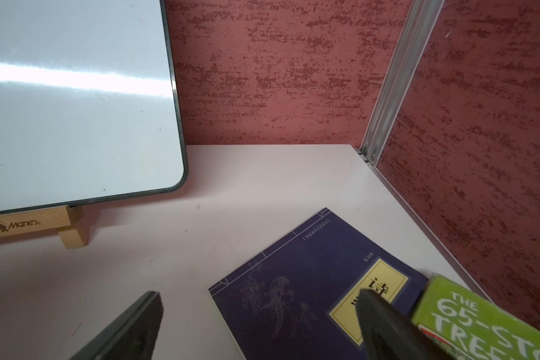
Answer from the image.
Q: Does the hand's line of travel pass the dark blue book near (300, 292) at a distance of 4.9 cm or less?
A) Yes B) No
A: B) No
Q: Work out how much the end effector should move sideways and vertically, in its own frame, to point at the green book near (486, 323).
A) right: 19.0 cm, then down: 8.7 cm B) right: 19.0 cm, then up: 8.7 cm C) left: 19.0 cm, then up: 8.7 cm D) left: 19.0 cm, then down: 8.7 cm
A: A) right: 19.0 cm, then down: 8.7 cm
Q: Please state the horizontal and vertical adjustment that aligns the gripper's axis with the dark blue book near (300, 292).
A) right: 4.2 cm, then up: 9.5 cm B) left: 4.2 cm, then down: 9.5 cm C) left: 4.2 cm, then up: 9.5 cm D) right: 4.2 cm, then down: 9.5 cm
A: D) right: 4.2 cm, then down: 9.5 cm
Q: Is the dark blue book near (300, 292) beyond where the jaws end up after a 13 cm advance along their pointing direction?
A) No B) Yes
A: A) No
